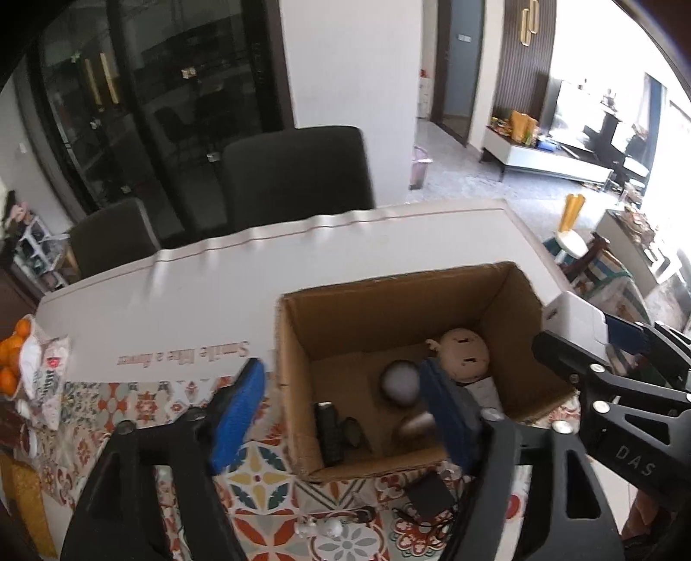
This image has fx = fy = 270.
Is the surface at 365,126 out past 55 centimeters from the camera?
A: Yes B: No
A
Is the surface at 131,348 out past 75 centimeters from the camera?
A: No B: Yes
A
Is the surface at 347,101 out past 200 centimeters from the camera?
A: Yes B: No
B
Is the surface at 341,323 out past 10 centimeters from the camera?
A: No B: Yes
B
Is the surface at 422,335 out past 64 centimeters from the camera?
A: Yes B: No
B
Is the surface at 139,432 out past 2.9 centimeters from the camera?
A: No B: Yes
B
